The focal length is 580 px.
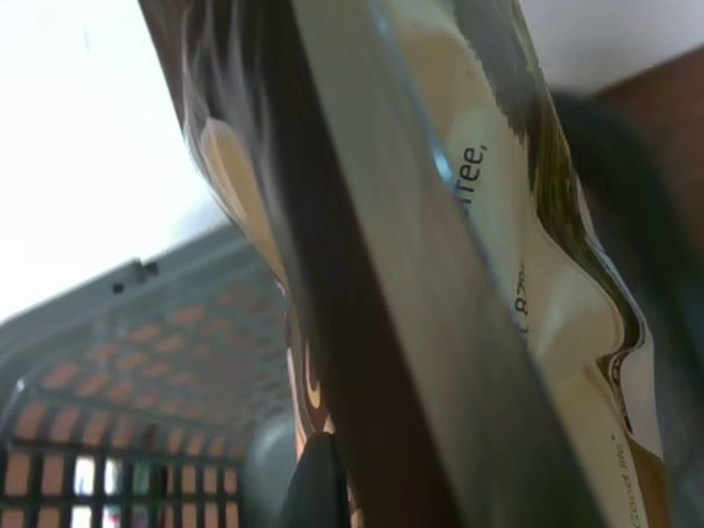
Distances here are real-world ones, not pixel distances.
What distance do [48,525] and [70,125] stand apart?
309mm

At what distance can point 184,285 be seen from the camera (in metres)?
0.338

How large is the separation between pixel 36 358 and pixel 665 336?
343 millimetres

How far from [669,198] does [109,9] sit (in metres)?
0.389

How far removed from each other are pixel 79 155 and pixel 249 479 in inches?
12.82

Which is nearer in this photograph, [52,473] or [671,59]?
[52,473]

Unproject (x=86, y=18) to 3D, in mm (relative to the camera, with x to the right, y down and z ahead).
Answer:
(-183, -170, 425)

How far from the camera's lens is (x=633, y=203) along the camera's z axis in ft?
0.659

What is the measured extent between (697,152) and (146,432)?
508 mm

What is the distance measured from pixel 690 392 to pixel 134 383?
35.8 cm

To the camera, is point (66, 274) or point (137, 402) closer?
point (137, 402)

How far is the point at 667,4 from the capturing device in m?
0.458

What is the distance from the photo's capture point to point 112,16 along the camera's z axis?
424 mm

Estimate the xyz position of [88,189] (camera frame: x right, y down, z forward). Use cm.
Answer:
(-24.8, -7.1, 58.1)

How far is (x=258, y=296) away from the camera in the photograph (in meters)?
0.365

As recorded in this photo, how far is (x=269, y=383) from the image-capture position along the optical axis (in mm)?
481

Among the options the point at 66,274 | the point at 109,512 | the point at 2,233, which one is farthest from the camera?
the point at 66,274

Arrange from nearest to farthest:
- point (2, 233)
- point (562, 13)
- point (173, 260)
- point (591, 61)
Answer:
point (173, 260), point (562, 13), point (591, 61), point (2, 233)

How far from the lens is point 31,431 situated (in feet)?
1.236

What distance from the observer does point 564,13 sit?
0.458 meters

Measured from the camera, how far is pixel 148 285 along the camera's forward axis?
338 millimetres

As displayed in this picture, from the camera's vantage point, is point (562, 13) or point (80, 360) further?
point (562, 13)

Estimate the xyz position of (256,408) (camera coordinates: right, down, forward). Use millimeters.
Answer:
(-81, 126, 513)
